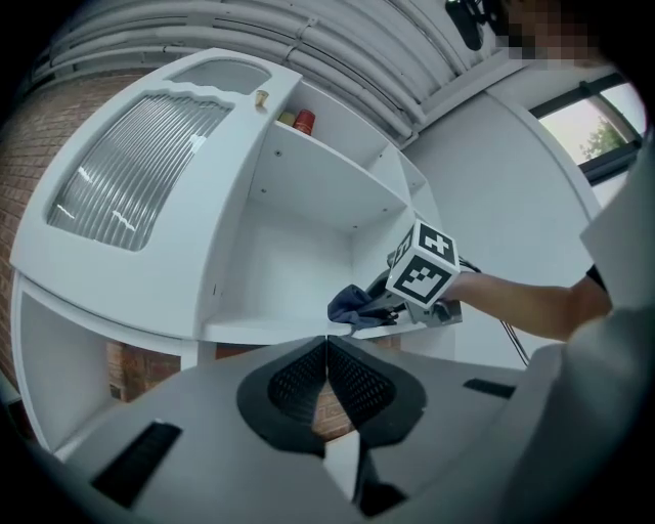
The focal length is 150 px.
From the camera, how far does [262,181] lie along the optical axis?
0.33 m

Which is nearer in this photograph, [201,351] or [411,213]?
[201,351]

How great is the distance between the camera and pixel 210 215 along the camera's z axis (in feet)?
0.38

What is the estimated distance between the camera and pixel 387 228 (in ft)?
1.47

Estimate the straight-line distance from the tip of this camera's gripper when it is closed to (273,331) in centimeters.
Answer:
7.4

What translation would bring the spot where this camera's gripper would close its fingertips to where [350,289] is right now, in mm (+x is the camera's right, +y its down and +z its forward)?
(34, -2, 168)

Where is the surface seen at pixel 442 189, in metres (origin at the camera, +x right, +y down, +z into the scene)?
(0.790, -0.489, 0.863)

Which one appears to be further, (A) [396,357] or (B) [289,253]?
(B) [289,253]

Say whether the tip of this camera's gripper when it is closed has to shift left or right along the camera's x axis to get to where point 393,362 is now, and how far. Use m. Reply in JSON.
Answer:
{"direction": "right", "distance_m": 0.024}

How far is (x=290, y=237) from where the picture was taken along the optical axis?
441mm

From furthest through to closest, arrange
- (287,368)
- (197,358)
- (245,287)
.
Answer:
(245,287) > (197,358) > (287,368)

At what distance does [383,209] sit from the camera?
0.43 m

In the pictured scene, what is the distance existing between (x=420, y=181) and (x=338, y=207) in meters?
0.53

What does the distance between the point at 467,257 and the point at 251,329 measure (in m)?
1.03

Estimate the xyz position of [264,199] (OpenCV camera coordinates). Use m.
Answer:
(-0.175, -0.173, 0.396)

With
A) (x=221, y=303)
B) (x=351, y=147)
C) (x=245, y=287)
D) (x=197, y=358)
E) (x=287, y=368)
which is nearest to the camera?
(x=287, y=368)

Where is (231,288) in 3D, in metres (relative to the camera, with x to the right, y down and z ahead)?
(-0.224, 0.064, 0.326)

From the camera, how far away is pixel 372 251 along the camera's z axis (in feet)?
1.60

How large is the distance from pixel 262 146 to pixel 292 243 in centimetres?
26.0

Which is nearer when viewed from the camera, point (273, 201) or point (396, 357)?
point (396, 357)

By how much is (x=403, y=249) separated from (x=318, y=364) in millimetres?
164

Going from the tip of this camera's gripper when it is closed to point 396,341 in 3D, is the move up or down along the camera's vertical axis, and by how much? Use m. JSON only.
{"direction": "down", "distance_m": 0.325}

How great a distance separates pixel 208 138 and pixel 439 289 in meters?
0.33

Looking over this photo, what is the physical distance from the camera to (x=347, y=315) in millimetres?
271

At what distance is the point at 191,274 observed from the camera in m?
0.10

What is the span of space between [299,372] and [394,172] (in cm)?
58.2

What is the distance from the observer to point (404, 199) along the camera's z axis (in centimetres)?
40.5
